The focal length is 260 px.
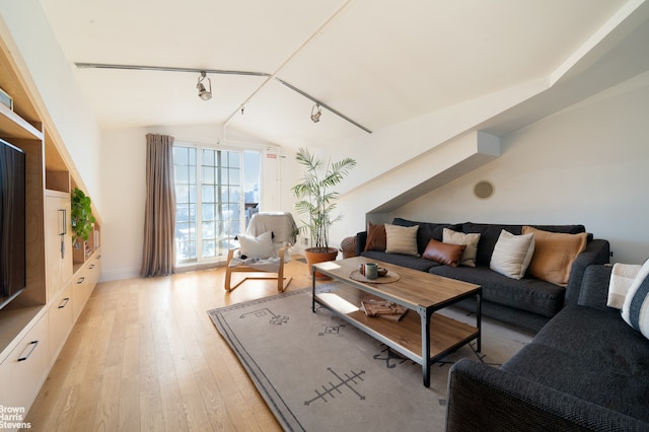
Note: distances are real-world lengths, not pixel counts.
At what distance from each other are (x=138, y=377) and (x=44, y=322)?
2.09 feet

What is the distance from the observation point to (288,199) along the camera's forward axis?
5121 millimetres

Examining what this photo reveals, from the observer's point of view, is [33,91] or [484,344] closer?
[33,91]

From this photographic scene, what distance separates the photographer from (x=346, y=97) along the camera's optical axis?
2969 millimetres

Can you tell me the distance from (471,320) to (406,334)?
0.93m

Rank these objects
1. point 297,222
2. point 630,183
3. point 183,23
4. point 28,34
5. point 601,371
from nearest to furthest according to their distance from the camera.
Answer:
point 601,371 < point 28,34 < point 183,23 < point 630,183 < point 297,222

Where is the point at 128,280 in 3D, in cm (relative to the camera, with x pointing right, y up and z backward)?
(-270, -89, -361)

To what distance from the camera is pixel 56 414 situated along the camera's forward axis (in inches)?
53.0

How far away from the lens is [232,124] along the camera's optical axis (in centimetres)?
441

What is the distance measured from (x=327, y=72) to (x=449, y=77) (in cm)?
113

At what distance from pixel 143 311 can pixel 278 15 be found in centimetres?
288

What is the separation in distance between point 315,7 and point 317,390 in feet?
8.11

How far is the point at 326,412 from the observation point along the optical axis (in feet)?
4.44

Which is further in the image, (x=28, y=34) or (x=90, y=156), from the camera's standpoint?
(x=90, y=156)

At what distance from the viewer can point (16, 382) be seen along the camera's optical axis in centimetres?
121

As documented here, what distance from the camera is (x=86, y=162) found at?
2.65 meters

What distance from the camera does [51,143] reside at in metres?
1.82

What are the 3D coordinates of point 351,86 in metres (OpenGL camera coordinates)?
(0.28, 1.35, -2.74)

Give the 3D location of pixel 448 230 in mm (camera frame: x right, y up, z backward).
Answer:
(1456, -172, -3066)

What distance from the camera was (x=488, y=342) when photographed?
1983 millimetres

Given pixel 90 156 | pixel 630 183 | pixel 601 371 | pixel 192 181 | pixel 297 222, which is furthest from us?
pixel 297 222

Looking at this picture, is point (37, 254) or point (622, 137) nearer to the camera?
point (37, 254)

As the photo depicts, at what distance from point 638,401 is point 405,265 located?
2088 millimetres
